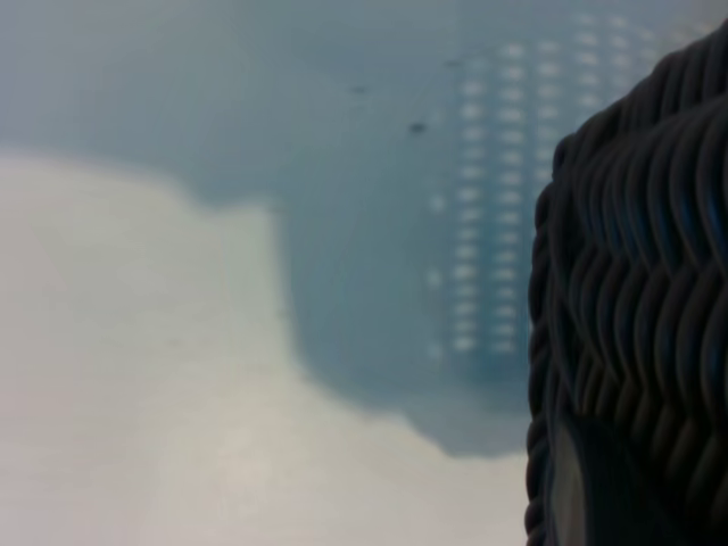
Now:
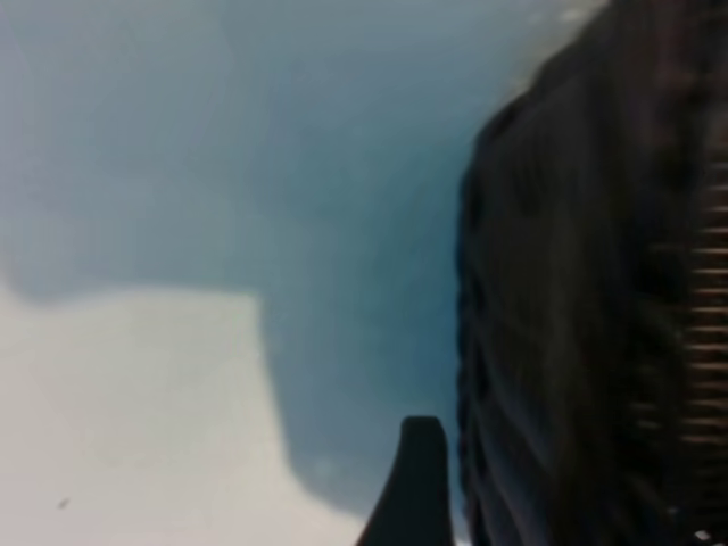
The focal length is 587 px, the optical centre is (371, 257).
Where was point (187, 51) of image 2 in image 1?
out of view
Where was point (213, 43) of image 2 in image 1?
out of view
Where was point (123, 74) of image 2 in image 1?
out of view
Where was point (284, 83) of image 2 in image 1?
out of view
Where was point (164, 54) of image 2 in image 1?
out of view
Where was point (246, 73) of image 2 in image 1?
out of view
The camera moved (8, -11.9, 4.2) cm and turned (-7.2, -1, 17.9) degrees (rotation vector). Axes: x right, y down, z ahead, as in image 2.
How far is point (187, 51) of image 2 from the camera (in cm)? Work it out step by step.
Same point in image 1: out of view, so can't triangulate
Depth ≈ 14.0 cm
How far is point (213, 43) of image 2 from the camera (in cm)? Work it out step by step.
Same point in image 1: out of view, so can't triangulate
Depth ≈ 14.1 cm
